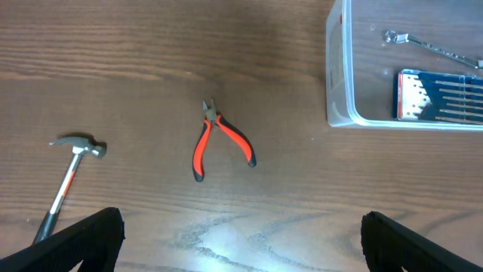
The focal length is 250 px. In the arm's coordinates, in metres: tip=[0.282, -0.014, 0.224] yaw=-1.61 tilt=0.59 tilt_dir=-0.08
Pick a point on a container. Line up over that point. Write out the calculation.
Container: at (366, 60)
Where the gripper would land: (237, 184)
Offset right in the image ≈ 0.182 m
Offset up in the image ≈ 0.174 m
Image right, in the arm's axes = (cos(yaw), sin(yaw)) = (cos(-1.61), sin(-1.61)) = (-0.039, -0.999)
Image up, in the arm's axes = (-sin(yaw), cos(yaw)) = (0.999, -0.039)
Move = offset right × image right + offset up × image up = 0.182 × (-0.039, -0.999) + 0.174 × (0.999, -0.039) = (0.167, -0.189) m
Goal = tip + move = (0.282, -0.014) + (0.167, -0.189) = (0.449, -0.203) m
Length of the move = √(0.167² + (-0.189)²) = 0.252 m
Lined up already (within 0.02 m)? 0.252 ≥ 0.02, so no
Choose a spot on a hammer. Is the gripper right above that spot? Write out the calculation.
Hammer: at (84, 147)
Where the gripper would land: (237, 184)
Offset right in the image ≈ -0.199 m
Offset up in the image ≈ 0.045 m
Image right, in the arm's axes = (cos(yaw), sin(yaw)) = (cos(-1.61), sin(-1.61)) = (-0.039, -0.999)
Image up, in the arm's axes = (-sin(yaw), cos(yaw)) = (0.999, -0.039)
Move = offset right × image right + offset up × image up = -0.199 × (-0.039, -0.999) + 0.045 × (0.999, -0.039) = (0.053, 0.197) m
Goal = tip + move = (0.282, -0.014) + (0.053, 0.197) = (0.335, 0.183) m
Length of the move = √(0.053² + 0.197²) = 0.204 m
Lined up (within 0.02 m)? 0.204 ≥ 0.02, so no
